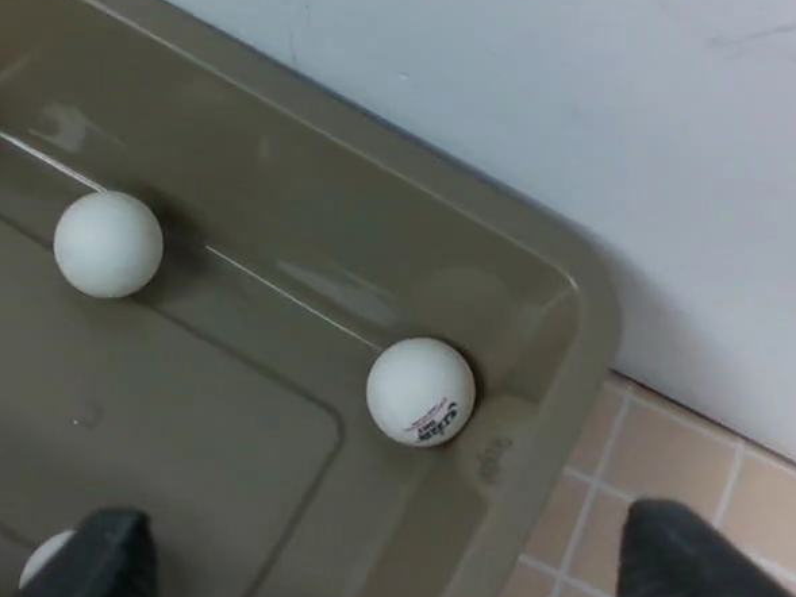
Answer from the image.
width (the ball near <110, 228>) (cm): 4.0
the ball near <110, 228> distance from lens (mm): 449
